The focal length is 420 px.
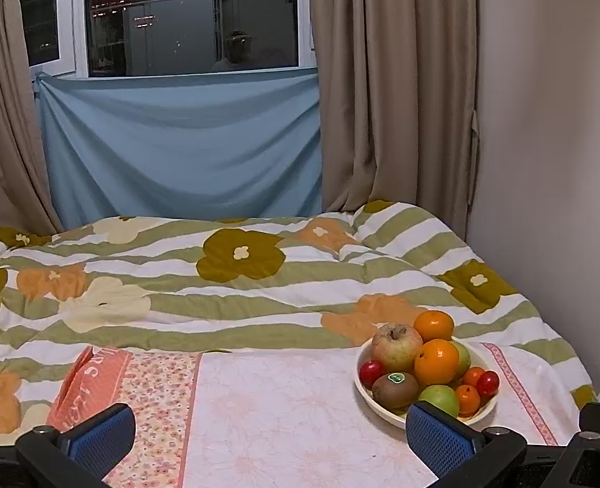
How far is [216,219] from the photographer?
1.752 metres

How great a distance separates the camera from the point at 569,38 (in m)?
0.955

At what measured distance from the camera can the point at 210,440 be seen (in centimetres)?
44.2

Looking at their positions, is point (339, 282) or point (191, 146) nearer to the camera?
point (339, 282)

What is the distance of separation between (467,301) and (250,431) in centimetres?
79.3

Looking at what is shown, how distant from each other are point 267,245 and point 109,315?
0.484m

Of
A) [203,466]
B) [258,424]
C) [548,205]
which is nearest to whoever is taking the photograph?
[203,466]

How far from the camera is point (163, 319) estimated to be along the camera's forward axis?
975 mm

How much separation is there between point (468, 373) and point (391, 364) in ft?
0.351

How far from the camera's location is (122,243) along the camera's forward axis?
52.37 inches

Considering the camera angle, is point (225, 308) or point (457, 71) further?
point (457, 71)

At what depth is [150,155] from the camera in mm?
1621

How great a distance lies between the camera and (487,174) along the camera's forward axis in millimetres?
1534

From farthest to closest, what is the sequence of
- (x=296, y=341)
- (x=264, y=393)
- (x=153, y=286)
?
(x=153, y=286) → (x=296, y=341) → (x=264, y=393)

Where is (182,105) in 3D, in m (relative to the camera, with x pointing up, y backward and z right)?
(0.561, -1.573, -0.450)

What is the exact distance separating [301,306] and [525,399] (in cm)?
62.8

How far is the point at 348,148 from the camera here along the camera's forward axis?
1.498 meters

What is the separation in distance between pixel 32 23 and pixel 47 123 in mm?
461

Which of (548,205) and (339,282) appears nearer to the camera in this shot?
(339,282)

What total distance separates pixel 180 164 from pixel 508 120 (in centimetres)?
127.1

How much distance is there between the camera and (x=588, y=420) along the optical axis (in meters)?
0.165

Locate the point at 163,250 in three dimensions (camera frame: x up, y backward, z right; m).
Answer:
(-0.014, -1.268, -0.424)

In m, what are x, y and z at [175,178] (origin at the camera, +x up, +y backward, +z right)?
(0.277, -1.668, -0.502)
